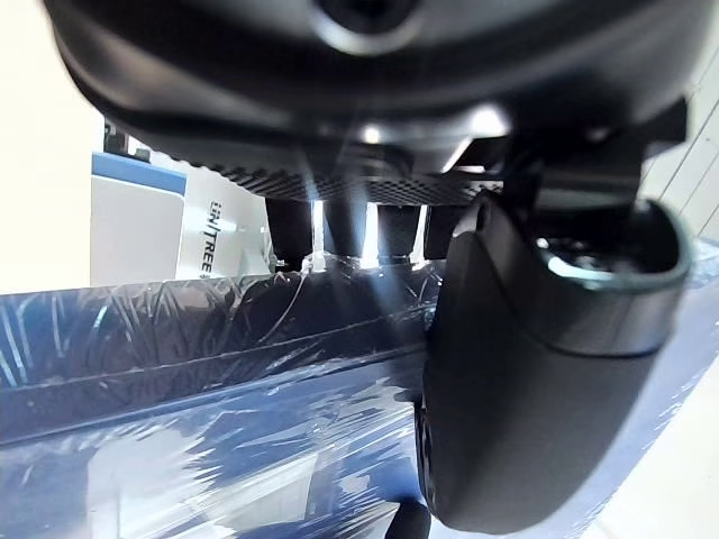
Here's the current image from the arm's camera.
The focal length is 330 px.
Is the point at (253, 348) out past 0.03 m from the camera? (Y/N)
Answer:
Y
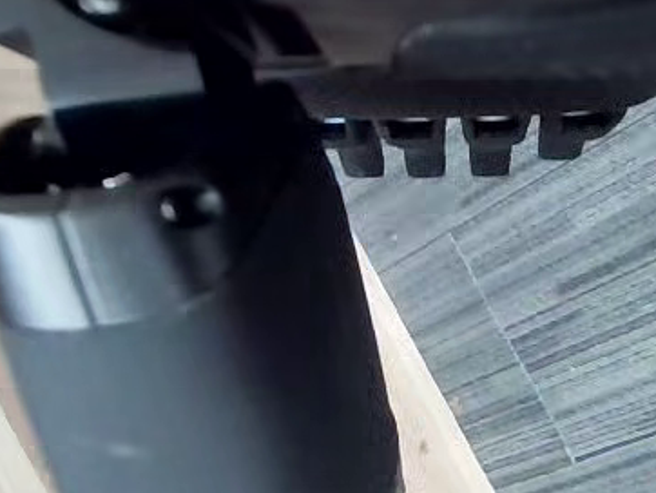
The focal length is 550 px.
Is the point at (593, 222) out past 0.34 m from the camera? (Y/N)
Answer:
Y
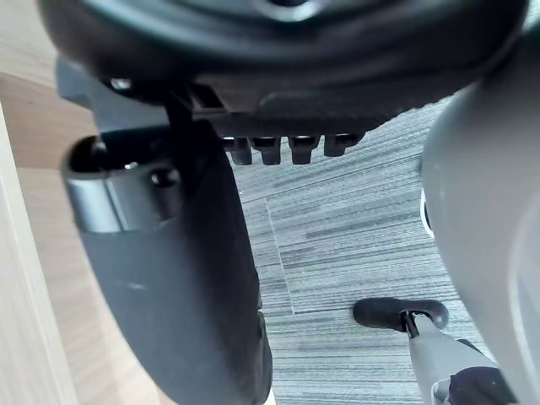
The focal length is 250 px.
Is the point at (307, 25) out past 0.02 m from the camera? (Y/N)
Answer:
Y
